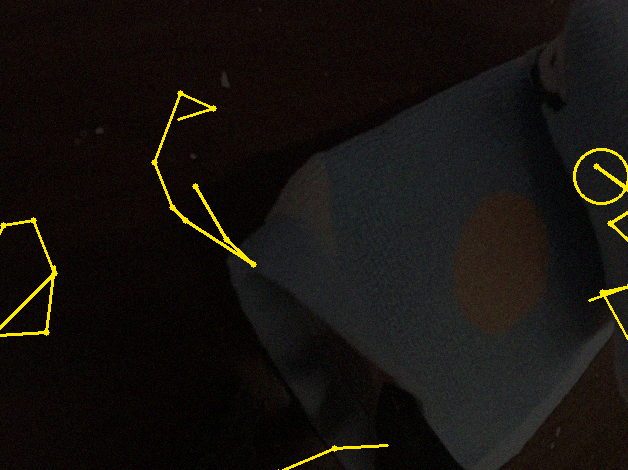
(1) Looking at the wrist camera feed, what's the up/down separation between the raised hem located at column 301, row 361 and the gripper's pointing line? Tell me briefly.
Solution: Move 0.011 m up.
